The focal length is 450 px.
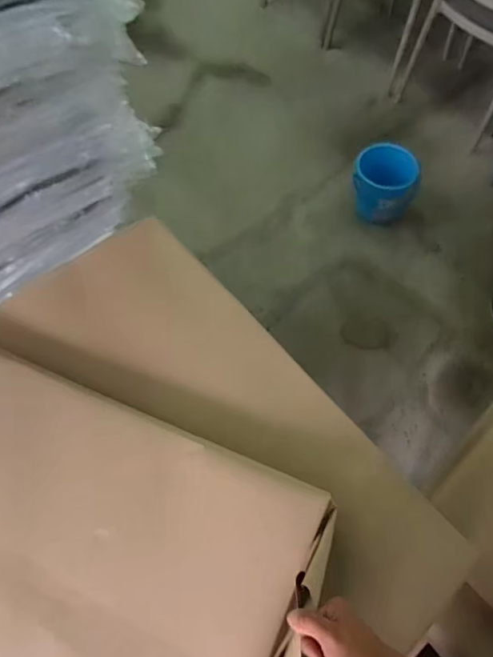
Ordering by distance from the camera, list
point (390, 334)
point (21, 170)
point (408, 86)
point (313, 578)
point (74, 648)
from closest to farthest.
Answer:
point (313, 578) < point (74, 648) < point (21, 170) < point (390, 334) < point (408, 86)

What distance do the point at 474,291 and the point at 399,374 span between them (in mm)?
438

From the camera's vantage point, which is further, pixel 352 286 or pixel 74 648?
pixel 352 286

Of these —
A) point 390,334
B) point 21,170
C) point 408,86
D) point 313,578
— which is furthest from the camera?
point 408,86

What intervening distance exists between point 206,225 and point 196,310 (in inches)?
50.03

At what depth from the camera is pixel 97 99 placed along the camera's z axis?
713 millimetres

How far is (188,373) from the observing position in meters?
0.664

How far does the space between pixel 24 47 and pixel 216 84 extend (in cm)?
191.8

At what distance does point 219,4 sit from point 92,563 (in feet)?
8.517

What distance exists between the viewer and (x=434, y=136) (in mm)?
2099

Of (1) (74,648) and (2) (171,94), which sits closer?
(1) (74,648)

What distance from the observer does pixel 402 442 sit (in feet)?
4.646

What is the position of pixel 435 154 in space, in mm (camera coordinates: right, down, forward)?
(898, -808, 2067)

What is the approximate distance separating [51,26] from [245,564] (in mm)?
663

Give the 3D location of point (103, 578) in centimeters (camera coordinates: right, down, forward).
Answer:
(-16.4, 29.8, 55.4)

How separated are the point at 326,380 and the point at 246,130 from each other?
52.92 inches

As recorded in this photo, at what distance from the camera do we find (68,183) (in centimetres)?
75.0

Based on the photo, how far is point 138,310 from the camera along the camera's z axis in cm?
71.5

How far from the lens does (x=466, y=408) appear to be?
1564 mm

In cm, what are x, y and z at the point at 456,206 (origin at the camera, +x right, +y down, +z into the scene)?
(91.7, -52.1, 188.2)

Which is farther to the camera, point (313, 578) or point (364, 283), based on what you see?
point (364, 283)

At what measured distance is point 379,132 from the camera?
85.42 inches

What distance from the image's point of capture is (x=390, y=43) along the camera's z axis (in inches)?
90.59
